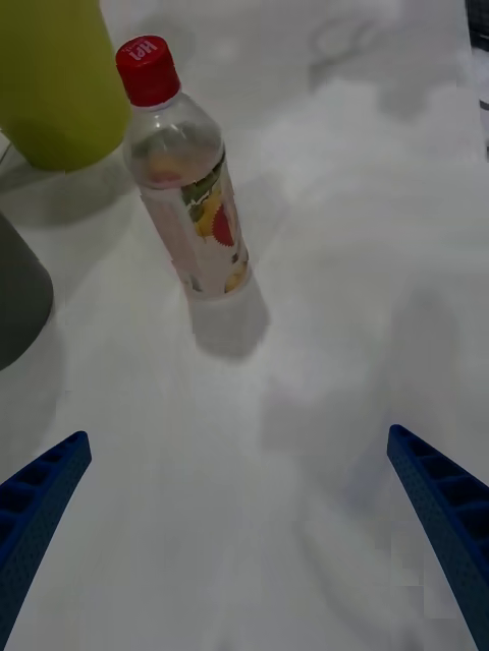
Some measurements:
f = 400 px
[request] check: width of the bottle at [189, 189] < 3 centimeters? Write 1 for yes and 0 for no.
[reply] 0
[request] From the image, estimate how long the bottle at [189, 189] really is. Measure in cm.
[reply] 20.2 centimeters.
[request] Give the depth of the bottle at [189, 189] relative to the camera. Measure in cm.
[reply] 26.2 centimeters.
